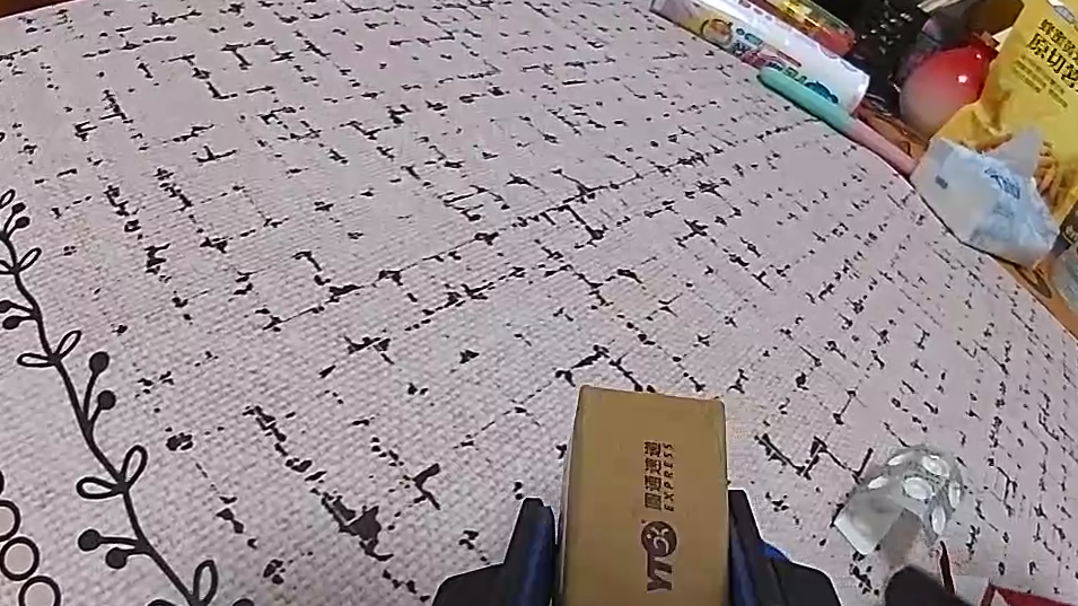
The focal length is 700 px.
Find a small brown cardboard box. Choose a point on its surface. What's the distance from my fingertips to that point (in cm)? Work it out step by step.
Where the fingertips would meet: pixel (628, 523), depth ≈ 13.1 cm
Small brown cardboard box: pixel (645, 517), depth ≈ 10.3 cm
Ahead = object depth − fingertip depth = 10.3 − 13.1 = -2.8 cm
Right of the fingertips ≈ 0.3 cm
Down from the fingertips ≈ -0.8 cm
Straight-line distance = √(ahead² + right² + down²) = √((-2.8)² + 0.3² + (-0.8)²) = 2.9 cm
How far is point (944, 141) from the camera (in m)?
0.531
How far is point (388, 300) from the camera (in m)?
0.209
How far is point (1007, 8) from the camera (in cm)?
72.6
